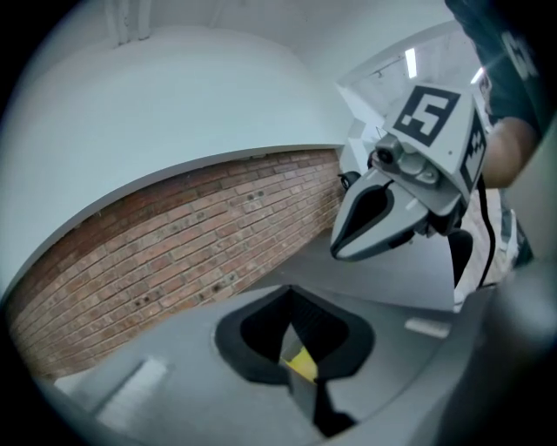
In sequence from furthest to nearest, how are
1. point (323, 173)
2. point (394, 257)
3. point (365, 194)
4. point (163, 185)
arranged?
point (323, 173), point (163, 185), point (394, 257), point (365, 194)

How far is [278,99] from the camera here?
72.0 cm

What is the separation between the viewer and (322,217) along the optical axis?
1.057m

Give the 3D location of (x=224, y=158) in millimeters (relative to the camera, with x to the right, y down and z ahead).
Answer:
(-296, -308, 591)

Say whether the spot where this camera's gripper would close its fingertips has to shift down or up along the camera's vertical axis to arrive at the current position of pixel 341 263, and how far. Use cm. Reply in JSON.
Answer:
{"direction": "down", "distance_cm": 14.4}

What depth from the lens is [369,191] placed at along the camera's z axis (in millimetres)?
133

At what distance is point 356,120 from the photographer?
1025 mm

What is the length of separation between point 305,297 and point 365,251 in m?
0.070

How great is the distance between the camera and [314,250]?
780 mm

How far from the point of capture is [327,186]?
3.750 ft

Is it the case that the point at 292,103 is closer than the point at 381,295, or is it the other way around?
the point at 381,295

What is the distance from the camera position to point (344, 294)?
1.248 feet

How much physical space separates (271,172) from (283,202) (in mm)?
214

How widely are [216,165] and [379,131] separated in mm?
2497

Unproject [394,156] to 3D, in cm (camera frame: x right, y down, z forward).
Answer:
(10.0, -5.8, 9.0)

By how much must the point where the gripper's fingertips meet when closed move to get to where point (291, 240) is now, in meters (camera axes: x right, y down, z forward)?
(0.050, 0.083, 0.756)

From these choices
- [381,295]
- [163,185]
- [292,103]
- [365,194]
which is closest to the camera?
[365,194]

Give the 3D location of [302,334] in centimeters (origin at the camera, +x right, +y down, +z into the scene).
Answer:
(1.6, 9.4, 8.8)

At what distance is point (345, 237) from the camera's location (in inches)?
5.60

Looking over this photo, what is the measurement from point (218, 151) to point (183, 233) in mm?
416

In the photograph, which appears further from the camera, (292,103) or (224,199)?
(292,103)

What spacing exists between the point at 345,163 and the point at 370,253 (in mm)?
1455

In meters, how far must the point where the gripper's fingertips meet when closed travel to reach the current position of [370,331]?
0.073

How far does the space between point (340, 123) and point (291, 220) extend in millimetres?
1141

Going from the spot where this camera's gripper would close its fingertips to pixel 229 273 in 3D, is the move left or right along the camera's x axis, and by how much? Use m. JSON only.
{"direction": "left", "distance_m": 0.288}

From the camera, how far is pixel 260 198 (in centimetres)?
76.8
